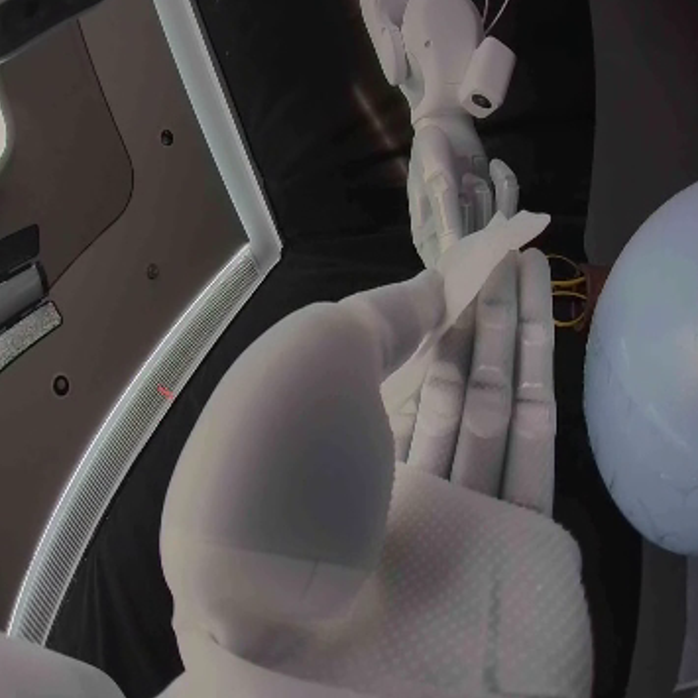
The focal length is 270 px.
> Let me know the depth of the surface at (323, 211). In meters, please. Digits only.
1.388
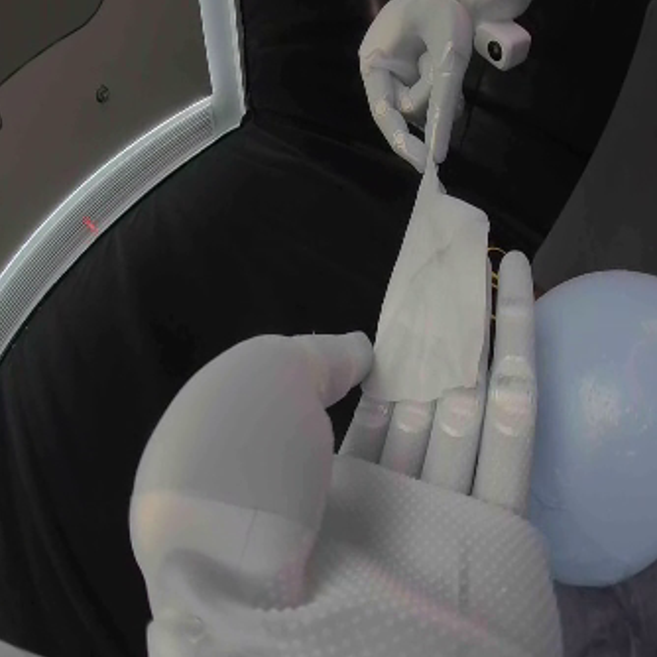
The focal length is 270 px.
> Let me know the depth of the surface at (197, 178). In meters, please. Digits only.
1.161
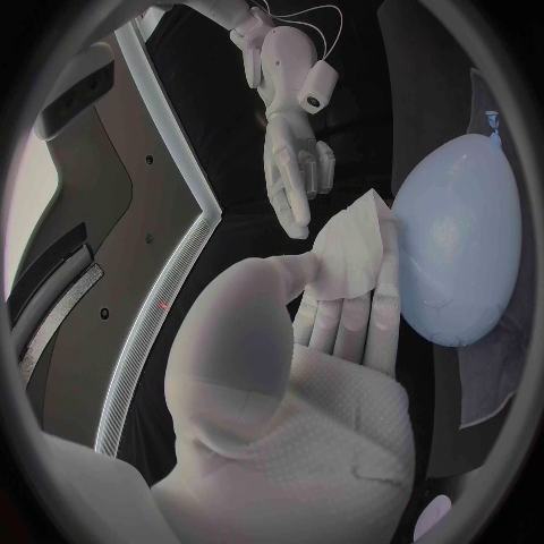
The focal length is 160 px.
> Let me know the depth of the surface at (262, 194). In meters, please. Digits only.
1.371
